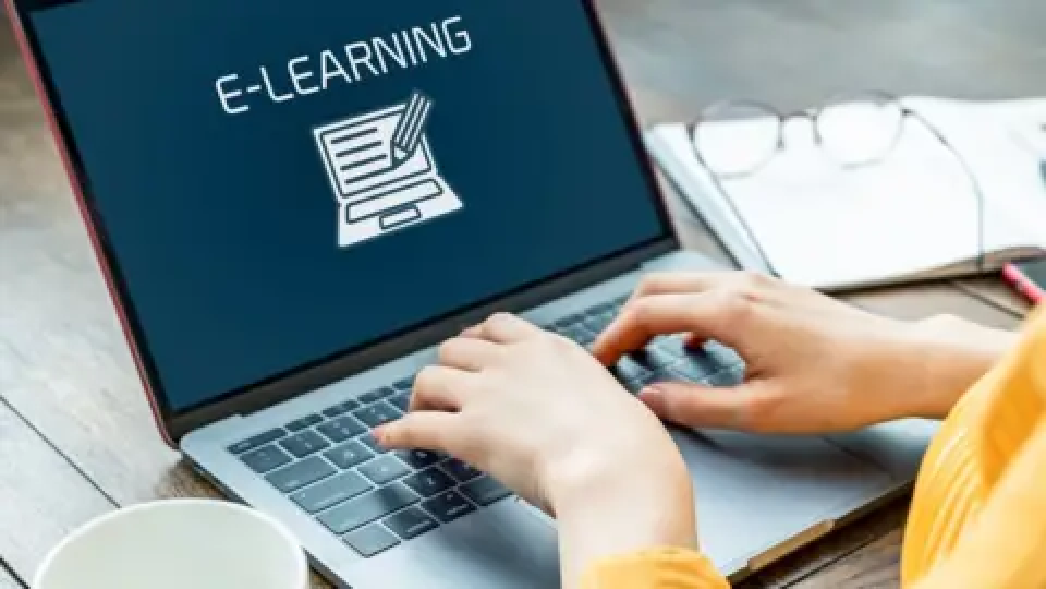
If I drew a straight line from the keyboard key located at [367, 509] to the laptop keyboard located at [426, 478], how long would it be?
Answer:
0.03 m.
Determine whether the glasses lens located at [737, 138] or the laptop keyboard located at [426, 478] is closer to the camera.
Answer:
The laptop keyboard.
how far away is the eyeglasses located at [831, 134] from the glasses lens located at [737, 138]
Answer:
0.05 m.
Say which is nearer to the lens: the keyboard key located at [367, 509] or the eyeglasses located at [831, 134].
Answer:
The keyboard key.
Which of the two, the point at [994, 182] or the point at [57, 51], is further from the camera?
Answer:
The point at [994, 182].
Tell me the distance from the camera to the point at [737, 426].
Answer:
1.14 m.
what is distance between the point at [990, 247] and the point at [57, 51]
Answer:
0.49 m.
